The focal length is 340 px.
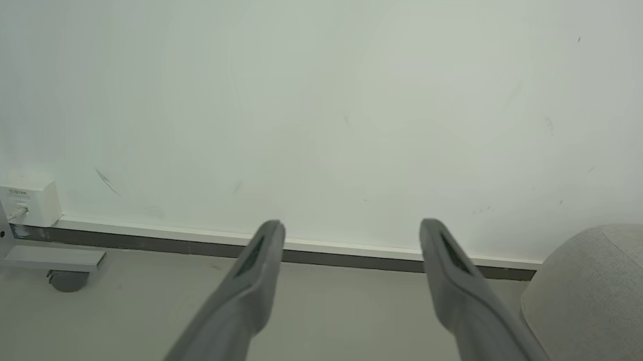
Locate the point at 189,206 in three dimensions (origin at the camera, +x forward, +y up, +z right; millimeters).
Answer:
(750, -58, -284)

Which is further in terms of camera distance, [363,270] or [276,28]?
[363,270]

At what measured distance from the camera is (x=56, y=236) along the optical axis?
742 mm

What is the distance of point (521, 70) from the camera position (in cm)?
63.3

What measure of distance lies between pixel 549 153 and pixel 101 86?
2.992ft

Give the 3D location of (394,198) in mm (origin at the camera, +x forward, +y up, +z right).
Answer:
(757, -42, 167)

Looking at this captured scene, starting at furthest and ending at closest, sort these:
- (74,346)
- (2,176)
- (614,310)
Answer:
(2,176) → (74,346) → (614,310)

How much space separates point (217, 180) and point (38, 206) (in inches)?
13.86

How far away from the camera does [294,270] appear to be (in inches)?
31.70

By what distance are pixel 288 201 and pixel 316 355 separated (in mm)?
320

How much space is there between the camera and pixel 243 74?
62.9 cm

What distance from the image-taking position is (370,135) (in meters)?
0.688

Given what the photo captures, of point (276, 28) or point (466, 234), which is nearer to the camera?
point (276, 28)

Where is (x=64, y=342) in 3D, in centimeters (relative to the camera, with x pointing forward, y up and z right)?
(57.1, -27.8, -44.0)

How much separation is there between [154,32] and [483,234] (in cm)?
81.5

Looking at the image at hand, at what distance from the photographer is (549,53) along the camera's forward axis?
0.618 m

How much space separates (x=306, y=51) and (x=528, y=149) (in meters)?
0.512

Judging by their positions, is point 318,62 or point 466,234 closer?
point 318,62

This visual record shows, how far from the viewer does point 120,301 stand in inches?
26.03

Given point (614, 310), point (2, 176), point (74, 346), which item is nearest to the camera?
point (614, 310)

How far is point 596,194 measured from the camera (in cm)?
76.7

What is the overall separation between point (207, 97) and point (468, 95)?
1.631 ft

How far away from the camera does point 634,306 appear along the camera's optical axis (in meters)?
0.426
